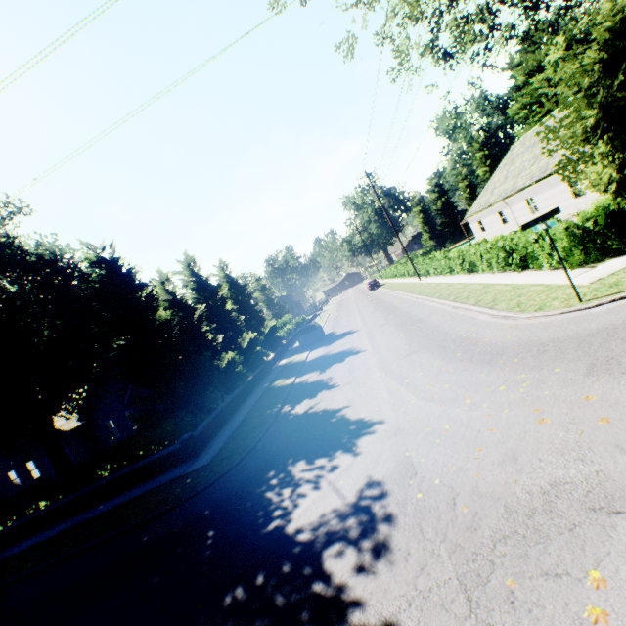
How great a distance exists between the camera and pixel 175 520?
8031 millimetres

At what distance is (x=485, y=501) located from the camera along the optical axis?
4098 millimetres

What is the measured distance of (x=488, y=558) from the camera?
3.42 meters

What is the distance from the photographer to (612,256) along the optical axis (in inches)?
410

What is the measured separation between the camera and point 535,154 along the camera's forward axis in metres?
26.1

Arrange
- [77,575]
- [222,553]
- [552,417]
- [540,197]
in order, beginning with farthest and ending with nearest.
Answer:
1. [540,197]
2. [77,575]
3. [222,553]
4. [552,417]

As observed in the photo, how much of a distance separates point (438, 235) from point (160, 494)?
63484 millimetres

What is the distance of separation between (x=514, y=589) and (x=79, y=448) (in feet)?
94.2

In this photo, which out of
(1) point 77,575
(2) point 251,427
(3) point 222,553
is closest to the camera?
(3) point 222,553

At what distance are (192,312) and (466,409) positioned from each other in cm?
1665

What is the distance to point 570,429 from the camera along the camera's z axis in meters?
4.50

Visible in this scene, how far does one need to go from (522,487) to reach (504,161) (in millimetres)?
38334

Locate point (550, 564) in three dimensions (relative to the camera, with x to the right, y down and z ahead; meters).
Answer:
(2.33, 2.48, 3.08)

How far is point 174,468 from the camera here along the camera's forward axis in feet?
40.1

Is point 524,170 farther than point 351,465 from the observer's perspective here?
Yes

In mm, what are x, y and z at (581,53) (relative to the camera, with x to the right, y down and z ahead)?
(6048, -5850, 7051)

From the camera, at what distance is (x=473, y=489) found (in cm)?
436

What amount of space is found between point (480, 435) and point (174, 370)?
13.6m

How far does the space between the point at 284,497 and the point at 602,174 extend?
1022cm

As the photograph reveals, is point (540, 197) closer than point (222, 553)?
No

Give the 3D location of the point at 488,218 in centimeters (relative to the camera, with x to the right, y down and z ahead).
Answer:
(1890, -1016, 3369)

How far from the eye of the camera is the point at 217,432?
1403 centimetres
